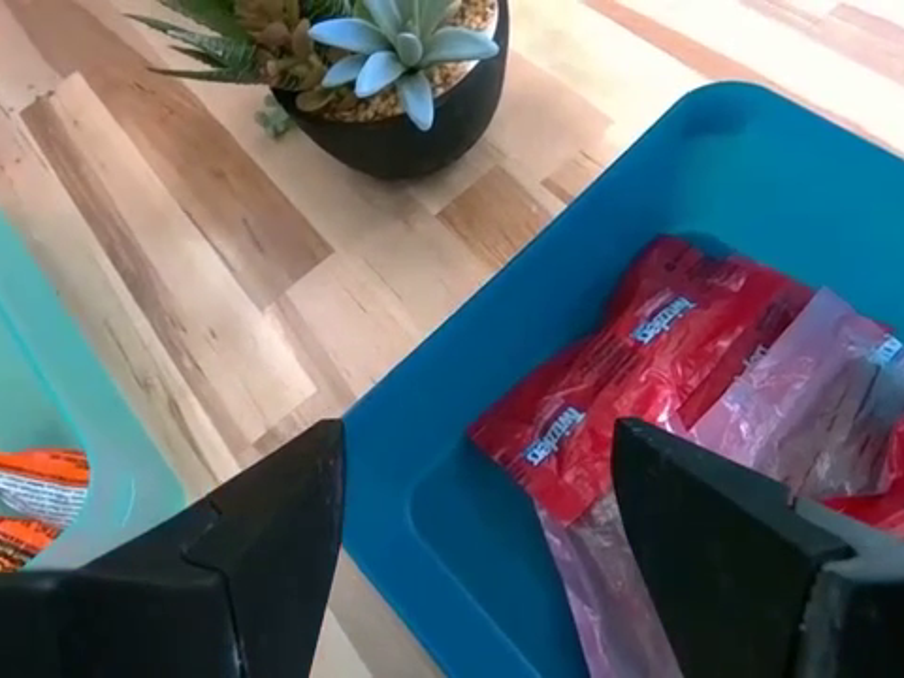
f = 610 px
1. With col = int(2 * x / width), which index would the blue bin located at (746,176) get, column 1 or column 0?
Column 1.
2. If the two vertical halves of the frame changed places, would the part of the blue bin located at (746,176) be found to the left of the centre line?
Yes.
